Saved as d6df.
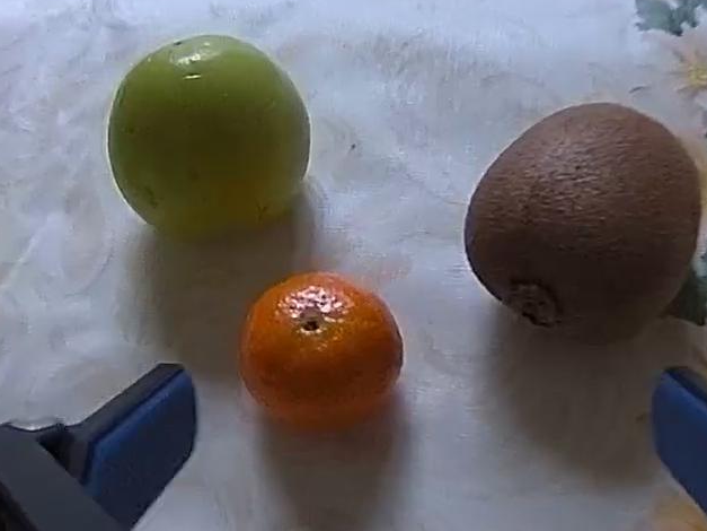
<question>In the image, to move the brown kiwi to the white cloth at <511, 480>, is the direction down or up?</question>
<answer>down</answer>
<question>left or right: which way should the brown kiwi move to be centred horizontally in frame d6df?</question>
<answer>left</answer>
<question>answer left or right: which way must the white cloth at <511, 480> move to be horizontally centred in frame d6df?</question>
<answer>left</answer>
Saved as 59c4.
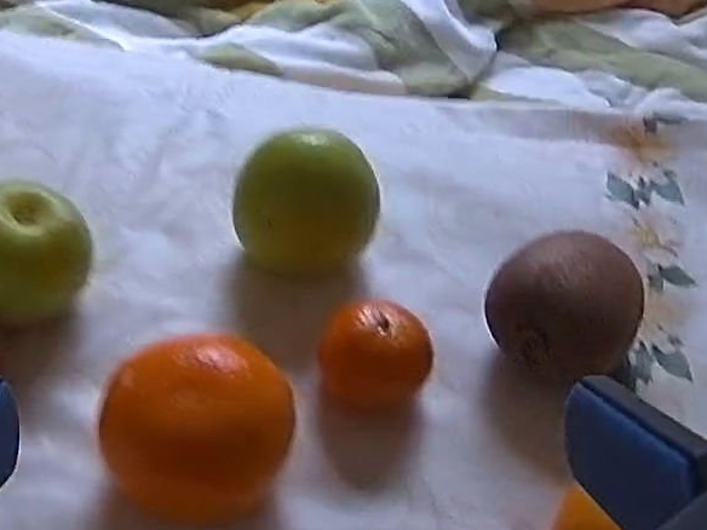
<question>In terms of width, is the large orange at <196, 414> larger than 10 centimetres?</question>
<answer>nope</answer>
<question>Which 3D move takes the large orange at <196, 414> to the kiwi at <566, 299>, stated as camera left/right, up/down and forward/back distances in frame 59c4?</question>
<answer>right: 11.2 centimetres, then up: 2.4 centimetres, then forward: 4.1 centimetres</answer>
